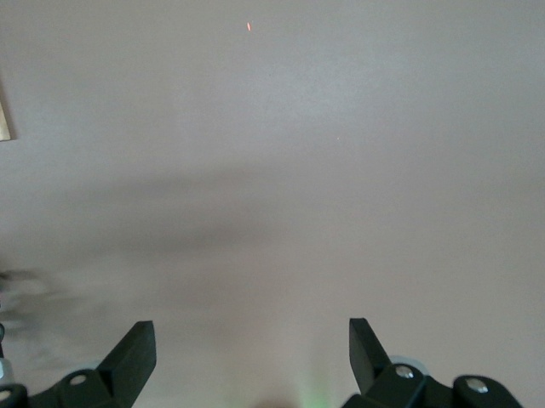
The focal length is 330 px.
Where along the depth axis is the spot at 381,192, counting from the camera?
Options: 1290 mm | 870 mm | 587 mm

587 mm

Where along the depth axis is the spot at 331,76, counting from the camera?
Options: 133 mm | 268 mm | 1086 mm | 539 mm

539 mm

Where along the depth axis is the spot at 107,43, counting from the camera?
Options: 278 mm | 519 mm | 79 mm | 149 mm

519 mm

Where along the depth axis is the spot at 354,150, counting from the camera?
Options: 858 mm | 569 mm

569 mm

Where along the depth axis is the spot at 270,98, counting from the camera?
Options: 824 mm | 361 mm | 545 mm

545 mm

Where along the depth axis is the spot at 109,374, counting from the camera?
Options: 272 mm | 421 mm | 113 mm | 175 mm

113 mm

